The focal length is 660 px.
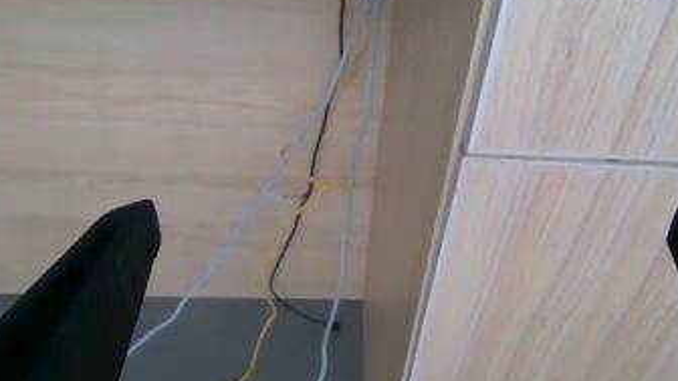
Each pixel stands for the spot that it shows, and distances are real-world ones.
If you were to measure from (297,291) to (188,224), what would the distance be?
259mm

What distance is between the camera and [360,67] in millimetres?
965

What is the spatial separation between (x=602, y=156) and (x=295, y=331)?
983mm

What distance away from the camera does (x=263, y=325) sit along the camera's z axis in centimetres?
130.0

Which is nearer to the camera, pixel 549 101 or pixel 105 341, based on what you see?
pixel 105 341

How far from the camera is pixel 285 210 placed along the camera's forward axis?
117.5 centimetres

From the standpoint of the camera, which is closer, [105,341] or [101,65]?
[105,341]

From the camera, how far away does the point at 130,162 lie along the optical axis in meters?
1.11

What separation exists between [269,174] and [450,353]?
0.63 m

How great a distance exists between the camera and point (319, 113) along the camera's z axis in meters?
1.03

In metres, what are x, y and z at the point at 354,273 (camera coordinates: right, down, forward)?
(0.034, 0.161, 1.292)

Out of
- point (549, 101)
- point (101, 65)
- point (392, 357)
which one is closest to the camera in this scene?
point (549, 101)

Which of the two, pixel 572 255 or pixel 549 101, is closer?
pixel 549 101

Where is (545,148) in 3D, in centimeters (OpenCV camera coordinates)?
(11.6, -2.3, 37.5)

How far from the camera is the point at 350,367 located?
48.84 inches

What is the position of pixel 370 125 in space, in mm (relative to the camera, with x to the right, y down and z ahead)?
(51, -95, 1038)

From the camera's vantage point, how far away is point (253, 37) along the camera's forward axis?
95.1cm

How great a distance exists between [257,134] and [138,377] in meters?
0.52

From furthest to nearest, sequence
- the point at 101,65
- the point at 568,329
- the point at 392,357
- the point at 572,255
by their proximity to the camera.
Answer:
the point at 101,65
the point at 392,357
the point at 568,329
the point at 572,255

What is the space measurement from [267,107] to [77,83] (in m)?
0.27

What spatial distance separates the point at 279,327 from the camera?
1.30 metres

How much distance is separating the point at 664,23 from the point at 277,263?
1.01 meters

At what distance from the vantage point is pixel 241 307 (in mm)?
1325
